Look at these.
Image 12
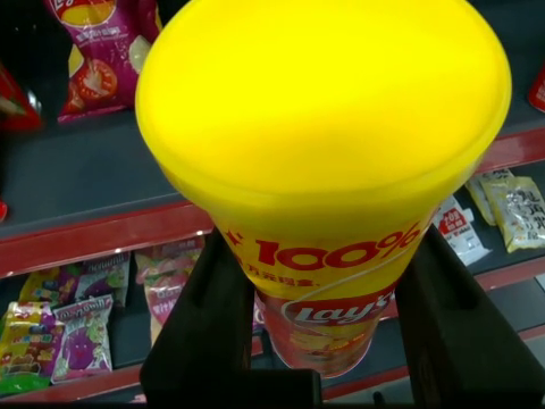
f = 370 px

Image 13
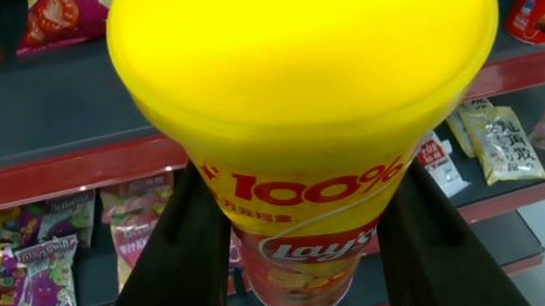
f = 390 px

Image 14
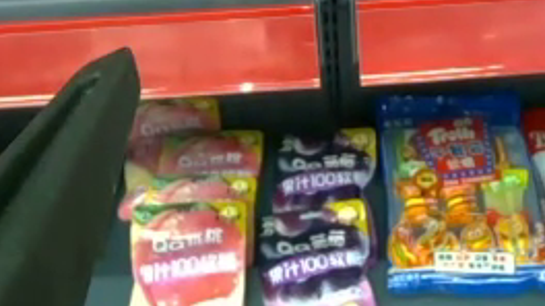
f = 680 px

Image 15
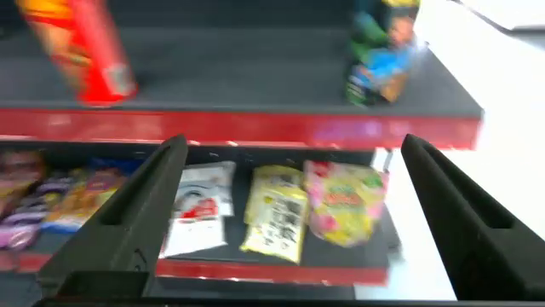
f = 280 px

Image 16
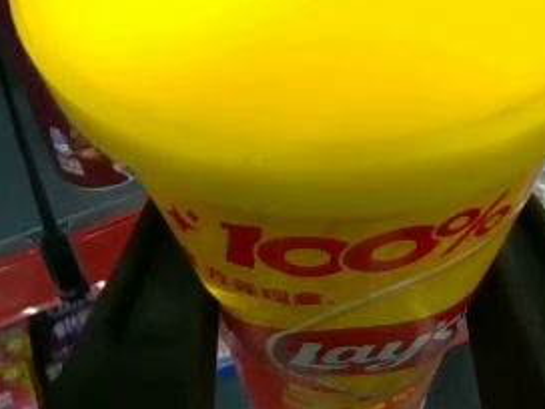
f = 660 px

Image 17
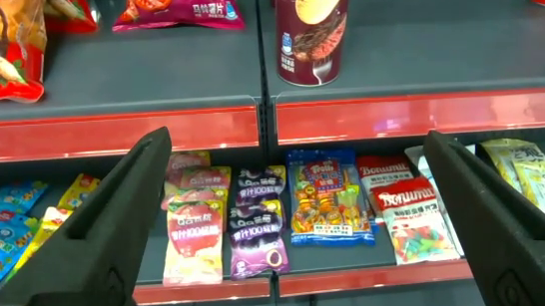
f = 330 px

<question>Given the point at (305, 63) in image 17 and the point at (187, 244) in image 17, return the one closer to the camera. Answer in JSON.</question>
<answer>{"answer": "point at (305, 63) in image 17"}</answer>
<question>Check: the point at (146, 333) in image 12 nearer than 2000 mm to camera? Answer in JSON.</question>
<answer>{"answer": true}</answer>
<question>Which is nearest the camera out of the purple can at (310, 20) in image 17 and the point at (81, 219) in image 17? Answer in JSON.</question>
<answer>{"answer": "point at (81, 219) in image 17"}</answer>
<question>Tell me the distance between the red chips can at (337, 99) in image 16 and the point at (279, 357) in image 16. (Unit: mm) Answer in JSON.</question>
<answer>{"answer_mm": 53}</answer>
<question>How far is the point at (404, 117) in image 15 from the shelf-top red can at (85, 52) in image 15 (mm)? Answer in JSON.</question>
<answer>{"answer_mm": 368}</answer>
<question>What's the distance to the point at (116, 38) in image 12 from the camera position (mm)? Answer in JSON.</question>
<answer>{"answer_mm": 436}</answer>
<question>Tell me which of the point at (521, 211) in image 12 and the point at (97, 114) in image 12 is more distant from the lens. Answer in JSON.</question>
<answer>{"answer": "point at (521, 211) in image 12"}</answer>
